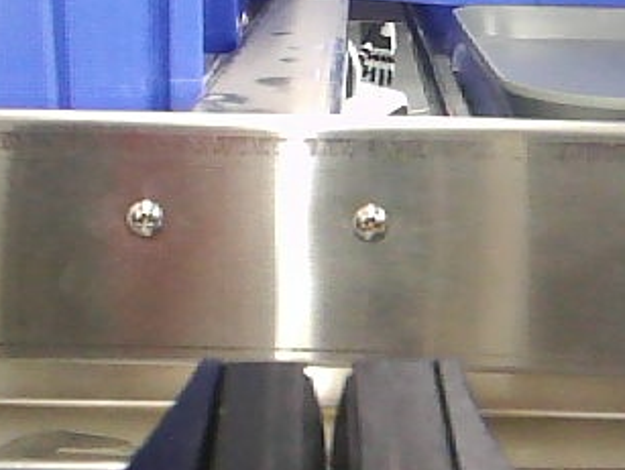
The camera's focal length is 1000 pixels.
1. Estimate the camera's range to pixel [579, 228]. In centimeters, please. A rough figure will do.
roughly 25 cm
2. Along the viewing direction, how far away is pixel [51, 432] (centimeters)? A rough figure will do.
roughly 27 cm
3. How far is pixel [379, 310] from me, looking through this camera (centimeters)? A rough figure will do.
roughly 26 cm
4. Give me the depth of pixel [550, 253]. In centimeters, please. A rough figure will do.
roughly 25 cm
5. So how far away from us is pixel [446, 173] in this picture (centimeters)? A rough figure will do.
roughly 25 cm
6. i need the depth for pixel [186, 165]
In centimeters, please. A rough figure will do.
roughly 25 cm
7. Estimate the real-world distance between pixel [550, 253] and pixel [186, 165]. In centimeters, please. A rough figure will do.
roughly 9 cm
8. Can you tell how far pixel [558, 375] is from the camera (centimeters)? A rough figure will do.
roughly 26 cm
